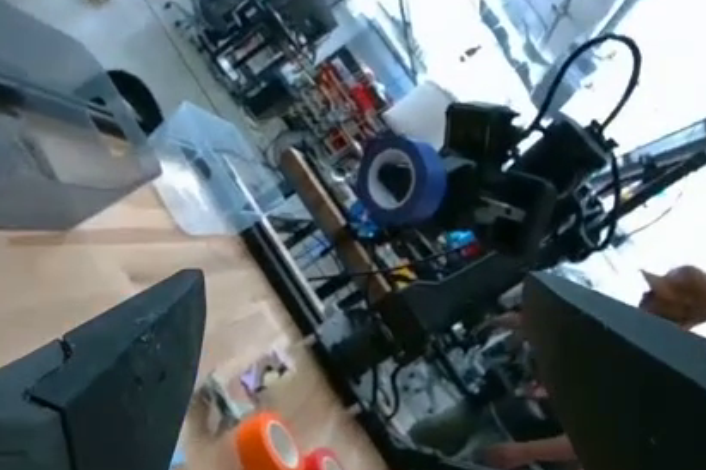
the roll at x=268, y=455 sideways correction	5 centimetres to the left
remaining fingertip advance to the roll at x=268, y=455	25 centimetres
Vertical direction from the gripper's centerline to the roll at x=268, y=455 in wrist view	down
